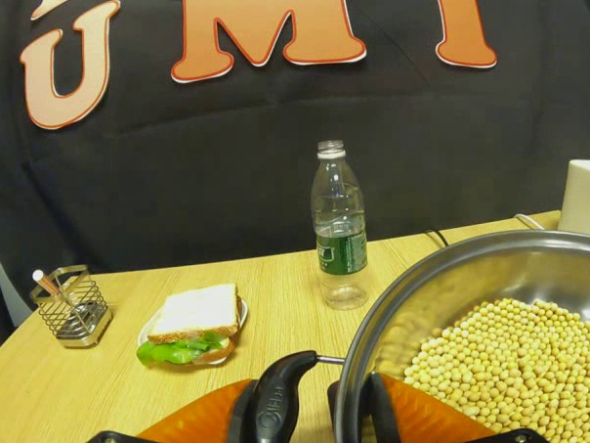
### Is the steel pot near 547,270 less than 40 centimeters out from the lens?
yep

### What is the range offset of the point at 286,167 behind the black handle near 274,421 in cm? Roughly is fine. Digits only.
47

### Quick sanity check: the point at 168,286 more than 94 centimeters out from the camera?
nope

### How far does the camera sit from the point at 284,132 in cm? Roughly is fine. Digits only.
53

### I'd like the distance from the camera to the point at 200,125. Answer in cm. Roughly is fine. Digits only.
52

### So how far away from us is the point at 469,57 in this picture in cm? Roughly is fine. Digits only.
45

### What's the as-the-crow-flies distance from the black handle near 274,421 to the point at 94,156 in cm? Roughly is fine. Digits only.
64

